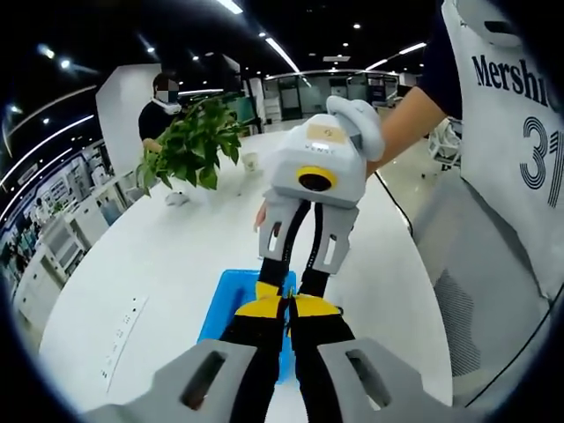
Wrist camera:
Input: Which object lies further away from the lens, the spot at 372,115 or the container at 232,300?
Output: container at 232,300
Input: how much behind the spot at 198,114 is the spot at 333,70
Use inches.
Output: 157.4
Input: What's the depth to the spot at 198,241, in inches?
Output: 17.7
Input: Along the viewing direction, how far away is the spot at 168,301, in inches?
Output: 11.5
Input: what is distance of the spot at 248,122 to the camera
Use inches.
Output: 63.3
Input: Compute the depth of the spot at 428,171 in camera coordinates. Use inches.
Output: 84.5
